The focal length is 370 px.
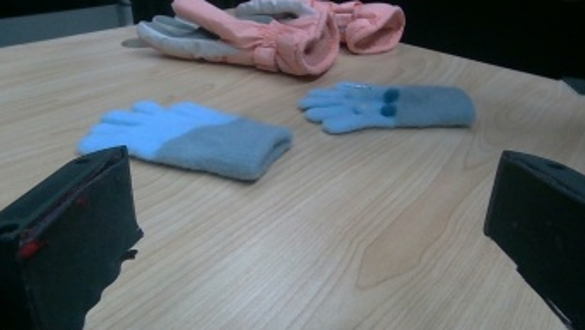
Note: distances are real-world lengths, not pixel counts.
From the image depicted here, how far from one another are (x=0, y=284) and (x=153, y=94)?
28.7cm

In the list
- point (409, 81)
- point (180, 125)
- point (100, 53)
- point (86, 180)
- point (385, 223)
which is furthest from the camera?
point (100, 53)

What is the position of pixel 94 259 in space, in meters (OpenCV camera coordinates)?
(-0.037, 0.018, 0.068)

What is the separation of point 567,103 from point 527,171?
1.110 feet

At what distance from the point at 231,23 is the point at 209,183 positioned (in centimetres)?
21.0

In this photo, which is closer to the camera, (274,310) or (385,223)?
(274,310)

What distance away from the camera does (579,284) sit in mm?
70

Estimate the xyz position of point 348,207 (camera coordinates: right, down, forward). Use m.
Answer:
(0.030, 0.023, 0.206)

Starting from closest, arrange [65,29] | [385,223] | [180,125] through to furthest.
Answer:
1. [385,223]
2. [180,125]
3. [65,29]

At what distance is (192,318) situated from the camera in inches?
5.68

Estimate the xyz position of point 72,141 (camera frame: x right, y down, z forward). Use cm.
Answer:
(-15.0, -1.6, 24.6)

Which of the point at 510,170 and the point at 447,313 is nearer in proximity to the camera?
the point at 510,170

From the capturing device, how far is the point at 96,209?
2.68 inches

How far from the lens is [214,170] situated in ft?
0.724

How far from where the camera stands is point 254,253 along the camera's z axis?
6.83 inches

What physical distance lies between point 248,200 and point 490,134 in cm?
19.7

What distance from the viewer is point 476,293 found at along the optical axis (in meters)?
0.164

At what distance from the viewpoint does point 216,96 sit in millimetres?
318

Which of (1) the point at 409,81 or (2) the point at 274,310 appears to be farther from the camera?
(1) the point at 409,81

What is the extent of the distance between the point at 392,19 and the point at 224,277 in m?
0.383

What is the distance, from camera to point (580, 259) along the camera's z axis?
0.228ft

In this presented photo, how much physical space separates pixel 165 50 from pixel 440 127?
0.928 feet

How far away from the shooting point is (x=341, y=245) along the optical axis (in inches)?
7.17
